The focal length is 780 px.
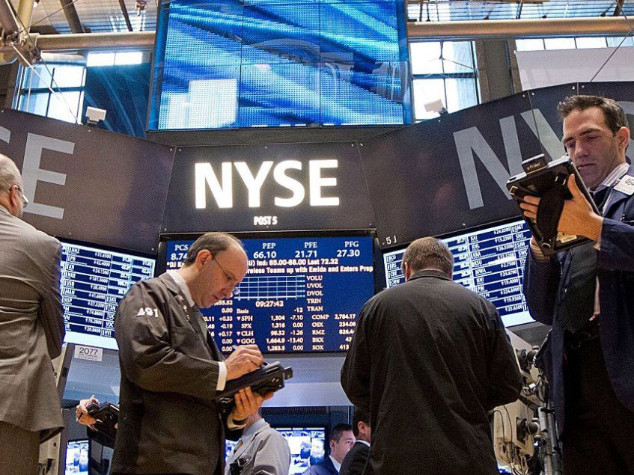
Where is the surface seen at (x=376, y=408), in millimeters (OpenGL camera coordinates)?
(243, -702, -3208)

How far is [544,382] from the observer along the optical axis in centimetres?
394

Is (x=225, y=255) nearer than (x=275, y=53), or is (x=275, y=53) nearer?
(x=225, y=255)

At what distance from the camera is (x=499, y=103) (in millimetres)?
6167

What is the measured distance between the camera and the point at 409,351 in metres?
3.17

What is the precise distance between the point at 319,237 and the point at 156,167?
1519 mm

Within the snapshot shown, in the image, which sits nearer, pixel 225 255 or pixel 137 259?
pixel 225 255

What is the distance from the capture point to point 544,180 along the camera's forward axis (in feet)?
8.12

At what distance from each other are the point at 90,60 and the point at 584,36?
8104 mm

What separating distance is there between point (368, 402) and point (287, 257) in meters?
3.00

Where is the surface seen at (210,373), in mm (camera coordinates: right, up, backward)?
(-409, -524, -3001)

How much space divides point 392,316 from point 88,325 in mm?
3518

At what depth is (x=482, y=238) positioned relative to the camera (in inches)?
238

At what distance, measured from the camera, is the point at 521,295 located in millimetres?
5798

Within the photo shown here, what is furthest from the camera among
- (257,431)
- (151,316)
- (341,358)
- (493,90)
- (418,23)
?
(493,90)

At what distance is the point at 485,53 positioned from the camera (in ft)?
40.3

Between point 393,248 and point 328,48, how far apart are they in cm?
203

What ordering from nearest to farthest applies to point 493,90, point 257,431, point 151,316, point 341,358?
point 151,316
point 257,431
point 341,358
point 493,90

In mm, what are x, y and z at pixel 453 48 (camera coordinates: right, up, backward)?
(2221, 3087, -12634)

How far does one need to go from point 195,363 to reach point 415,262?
1.15 metres

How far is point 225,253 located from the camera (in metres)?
3.41

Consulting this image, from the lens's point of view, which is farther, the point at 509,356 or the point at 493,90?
the point at 493,90

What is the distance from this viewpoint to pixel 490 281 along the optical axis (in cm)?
593
